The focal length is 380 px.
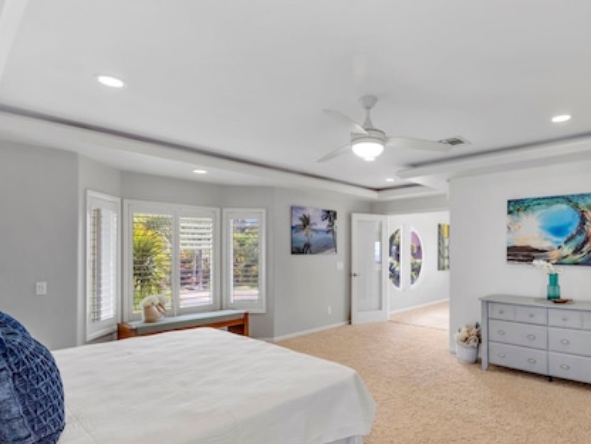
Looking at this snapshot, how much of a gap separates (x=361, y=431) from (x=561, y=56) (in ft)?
8.08

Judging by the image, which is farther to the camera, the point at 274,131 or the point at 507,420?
the point at 274,131

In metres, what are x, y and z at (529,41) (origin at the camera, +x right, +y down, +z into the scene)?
(1.23, -0.94, 1.89)

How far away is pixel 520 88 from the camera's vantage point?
2.43 meters

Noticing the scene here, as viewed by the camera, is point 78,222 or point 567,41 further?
point 78,222

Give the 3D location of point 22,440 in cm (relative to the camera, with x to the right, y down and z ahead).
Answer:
(-95, 79, 149)

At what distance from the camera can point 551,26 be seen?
1.74 m

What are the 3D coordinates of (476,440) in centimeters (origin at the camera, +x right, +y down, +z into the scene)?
(128, 155, 243)

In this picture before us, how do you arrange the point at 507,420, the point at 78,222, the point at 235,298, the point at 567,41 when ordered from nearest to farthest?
the point at 567,41
the point at 507,420
the point at 78,222
the point at 235,298

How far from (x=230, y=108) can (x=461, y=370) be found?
348 cm

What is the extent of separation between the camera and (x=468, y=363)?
161 inches

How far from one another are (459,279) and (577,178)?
175 centimetres

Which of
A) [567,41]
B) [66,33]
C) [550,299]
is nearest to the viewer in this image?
[567,41]

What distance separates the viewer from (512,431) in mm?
2494

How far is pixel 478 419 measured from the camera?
2.73 metres

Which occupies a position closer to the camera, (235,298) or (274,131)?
(274,131)

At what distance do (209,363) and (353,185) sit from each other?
4.25m

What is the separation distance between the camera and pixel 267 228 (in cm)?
576

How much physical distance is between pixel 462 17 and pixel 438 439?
2627 mm

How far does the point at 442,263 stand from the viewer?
8.84m

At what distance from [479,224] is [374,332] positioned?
2514 millimetres

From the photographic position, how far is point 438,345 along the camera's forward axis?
4972 millimetres

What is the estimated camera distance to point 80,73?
267 cm
